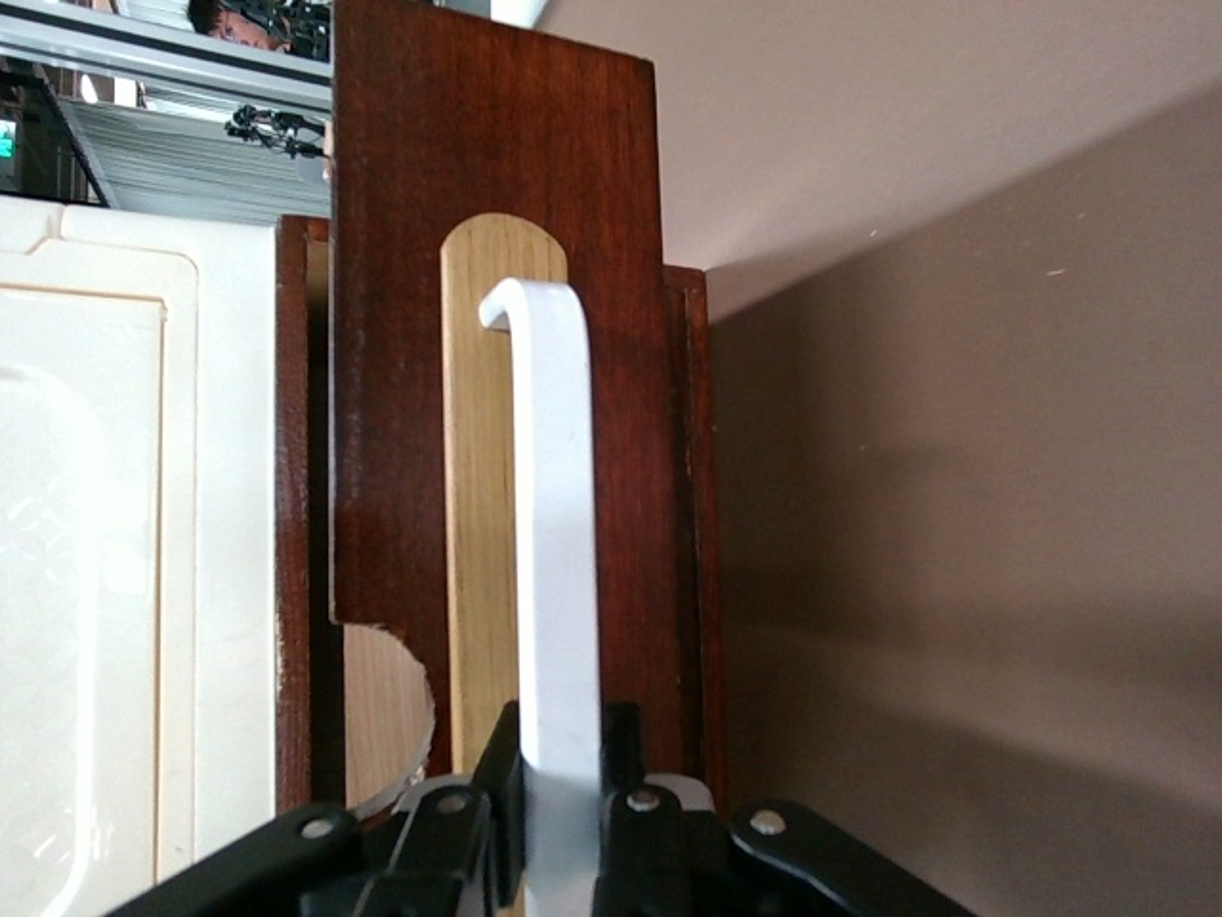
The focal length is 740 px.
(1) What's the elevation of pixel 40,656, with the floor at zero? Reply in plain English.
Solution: Its height is 28.4 centimetres.
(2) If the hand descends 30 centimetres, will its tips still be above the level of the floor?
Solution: No
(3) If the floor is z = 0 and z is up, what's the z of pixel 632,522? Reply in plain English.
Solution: It's 13.1 centimetres up.
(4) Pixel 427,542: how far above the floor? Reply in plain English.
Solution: It's 17.9 centimetres up.
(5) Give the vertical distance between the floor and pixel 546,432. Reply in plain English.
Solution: It's 16.4 centimetres up.
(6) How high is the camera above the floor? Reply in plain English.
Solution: The camera is at 21.1 centimetres.
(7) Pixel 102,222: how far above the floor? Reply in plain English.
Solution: Its height is 26.5 centimetres.
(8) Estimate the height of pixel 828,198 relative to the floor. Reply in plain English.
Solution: Its height is 0.0 centimetres.
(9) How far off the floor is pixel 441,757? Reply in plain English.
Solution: Its height is 17.7 centimetres.
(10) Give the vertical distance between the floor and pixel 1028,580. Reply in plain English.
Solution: Its height is 0.0 centimetres.
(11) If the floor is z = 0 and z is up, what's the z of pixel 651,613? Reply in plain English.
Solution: Its height is 12.7 centimetres.
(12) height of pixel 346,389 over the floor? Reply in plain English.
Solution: It's 19.5 centimetres up.
